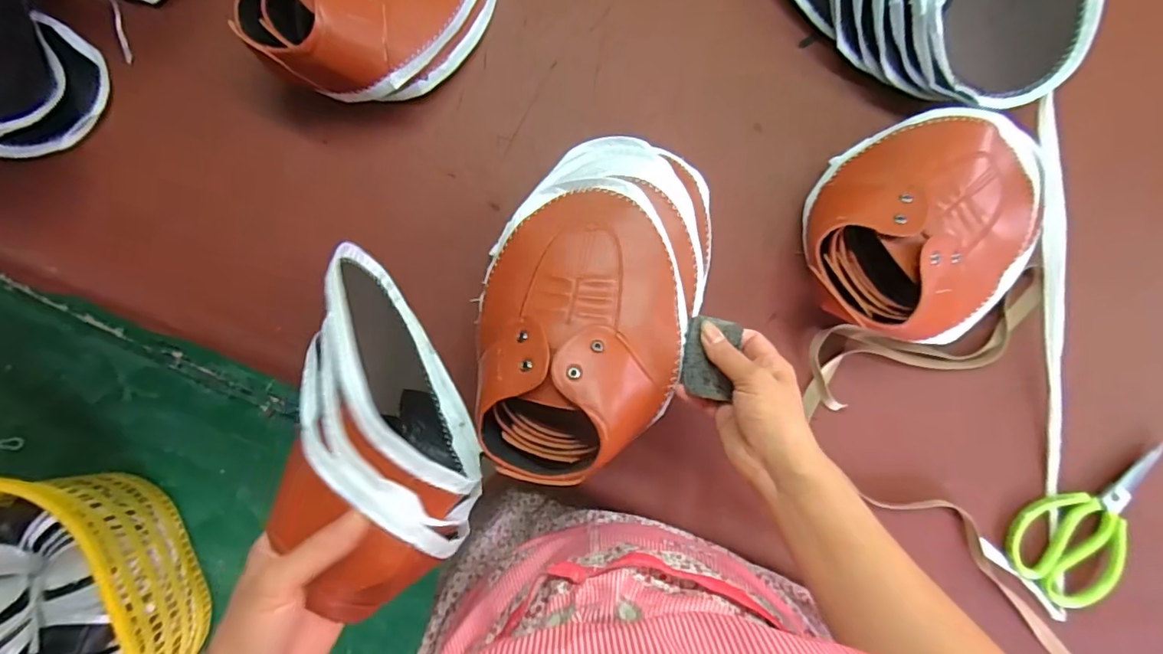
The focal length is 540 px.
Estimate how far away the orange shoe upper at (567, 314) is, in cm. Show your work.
Opposite edges: (577, 181), (577, 485)
Physical size ≈ 24.9 cm
Size in pixels = 485 - 181 = 304 px
Depth = focal length * physical size / size in pixels = 540 * 24.9 / 304 = 44.2 cm
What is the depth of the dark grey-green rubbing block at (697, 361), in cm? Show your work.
Opposite edges: (717, 318), (703, 399)
Physical size ≈ 6.9 cm
Size in pixels = sqrt((717 - 703)^2 + (399 - 318)^2) = 82 px
Depth = focal length * physical size / size in pixels = 540 * 6.9 / 82 = 45.4 cm
